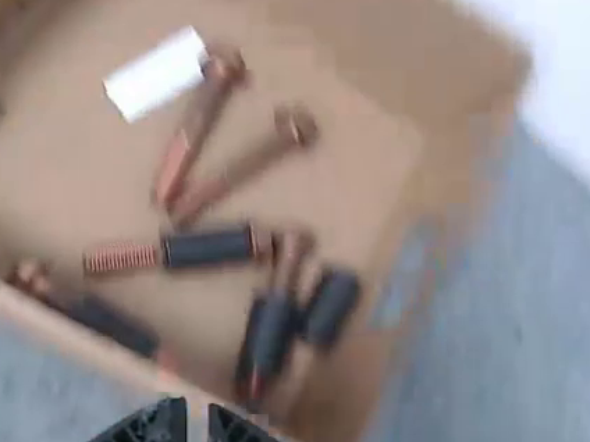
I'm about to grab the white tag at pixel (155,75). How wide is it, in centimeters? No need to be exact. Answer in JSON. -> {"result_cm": 2}
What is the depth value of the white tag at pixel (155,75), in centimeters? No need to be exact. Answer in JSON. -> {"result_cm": 27}
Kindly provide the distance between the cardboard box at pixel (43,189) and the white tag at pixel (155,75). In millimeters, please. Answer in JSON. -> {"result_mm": 70}
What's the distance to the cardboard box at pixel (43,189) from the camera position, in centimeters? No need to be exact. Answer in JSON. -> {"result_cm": 25}
